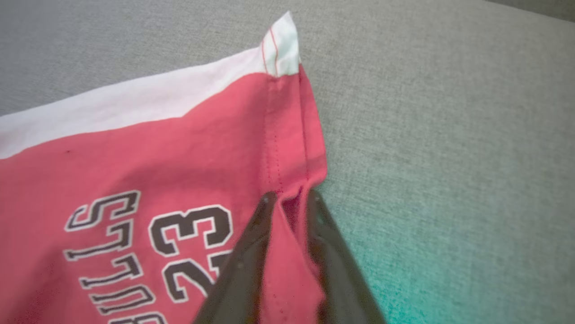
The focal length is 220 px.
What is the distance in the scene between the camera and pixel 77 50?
0.485ft

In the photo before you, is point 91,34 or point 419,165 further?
point 91,34

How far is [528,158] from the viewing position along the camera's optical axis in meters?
0.10

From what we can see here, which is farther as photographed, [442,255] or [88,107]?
[88,107]

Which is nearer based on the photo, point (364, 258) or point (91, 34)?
point (364, 258)

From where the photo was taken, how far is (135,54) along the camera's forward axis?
0.14 meters

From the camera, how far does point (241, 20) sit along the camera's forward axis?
14.3cm

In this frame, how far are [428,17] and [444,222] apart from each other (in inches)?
5.19

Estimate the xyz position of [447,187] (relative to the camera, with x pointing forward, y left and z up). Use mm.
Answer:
(100, -74, -3)

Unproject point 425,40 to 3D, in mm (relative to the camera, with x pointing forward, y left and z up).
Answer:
(129, -83, 83)

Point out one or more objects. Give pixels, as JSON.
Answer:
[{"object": "red fabric", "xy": [134, 149]}]

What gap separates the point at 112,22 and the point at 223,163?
6.25 inches

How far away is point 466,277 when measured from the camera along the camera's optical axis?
90 mm

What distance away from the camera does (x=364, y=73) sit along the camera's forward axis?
0.12 metres

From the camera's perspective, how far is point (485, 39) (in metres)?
0.13

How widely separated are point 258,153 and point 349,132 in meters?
0.05

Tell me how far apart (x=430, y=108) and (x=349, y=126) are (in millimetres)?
44

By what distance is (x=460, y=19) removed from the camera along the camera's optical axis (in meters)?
0.14
